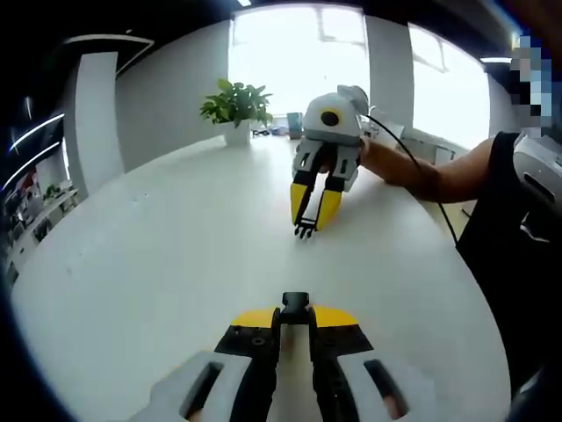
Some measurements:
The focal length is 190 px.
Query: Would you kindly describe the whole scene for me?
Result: A large white table fills most of the view in a bright indoor room, with a leafy green plant in a white pot near its far end. A person in dark clothing stands at the right with an arm reaching toward a white, black and yellow gripper device over the table. Bright windows light the far wall, and a similar gripper points in from the bottom of the view.
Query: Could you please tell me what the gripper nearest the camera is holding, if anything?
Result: Nothing that can be clearly seen
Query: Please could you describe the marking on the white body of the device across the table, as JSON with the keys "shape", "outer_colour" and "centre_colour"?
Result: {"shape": "round", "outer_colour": "yellow", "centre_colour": "black"}
Query: From where the camera sits, does the potted plant near (x=235, y=109) lie nearer than the spot near (x=295, y=304)?
Result: No
Query: How far away does the spot at pixel (x=241, y=76) sit from the point where this was shot, in inches? Number only.
Result: 72.8
